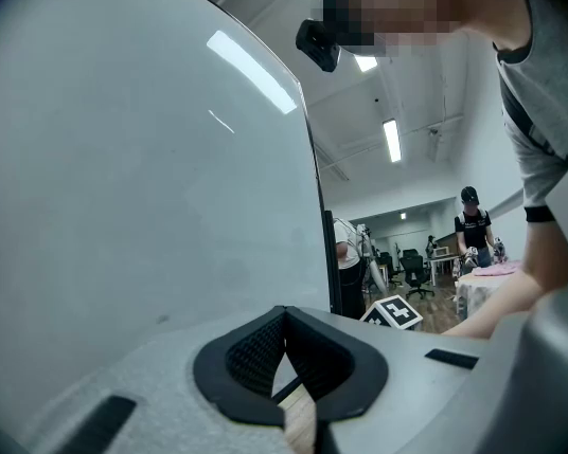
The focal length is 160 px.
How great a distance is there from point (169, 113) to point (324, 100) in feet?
9.816

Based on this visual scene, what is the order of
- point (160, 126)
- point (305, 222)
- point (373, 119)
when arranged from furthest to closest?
point (373, 119), point (305, 222), point (160, 126)

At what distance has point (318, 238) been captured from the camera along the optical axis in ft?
1.166

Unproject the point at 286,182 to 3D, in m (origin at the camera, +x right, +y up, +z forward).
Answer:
(0.005, 0.083, 0.292)

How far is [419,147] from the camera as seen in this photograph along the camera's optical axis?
2.911m

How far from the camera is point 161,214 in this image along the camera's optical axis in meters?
0.119

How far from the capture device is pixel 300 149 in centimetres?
37.5

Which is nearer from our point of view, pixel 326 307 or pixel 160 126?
pixel 160 126

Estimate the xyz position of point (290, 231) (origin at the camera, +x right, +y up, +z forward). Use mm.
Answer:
(12, -7, 273)

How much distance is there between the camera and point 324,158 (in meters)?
3.843

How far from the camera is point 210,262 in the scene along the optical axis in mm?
149

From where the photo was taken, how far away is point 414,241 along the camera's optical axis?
13.242ft

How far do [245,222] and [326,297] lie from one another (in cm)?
26.2

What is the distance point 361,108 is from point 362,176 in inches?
95.95

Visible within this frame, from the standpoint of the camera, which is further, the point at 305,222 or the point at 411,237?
the point at 411,237

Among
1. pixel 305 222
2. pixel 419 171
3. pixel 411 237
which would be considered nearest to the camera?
pixel 305 222

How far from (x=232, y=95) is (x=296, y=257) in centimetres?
29.4

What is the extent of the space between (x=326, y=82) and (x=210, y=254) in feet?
9.484

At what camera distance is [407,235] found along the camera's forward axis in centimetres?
418.4

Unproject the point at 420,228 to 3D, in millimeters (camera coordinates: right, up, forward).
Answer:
(4046, -26, 3935)

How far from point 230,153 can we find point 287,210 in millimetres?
131

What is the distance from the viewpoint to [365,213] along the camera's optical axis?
4560 mm

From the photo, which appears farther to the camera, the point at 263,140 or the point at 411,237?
the point at 411,237
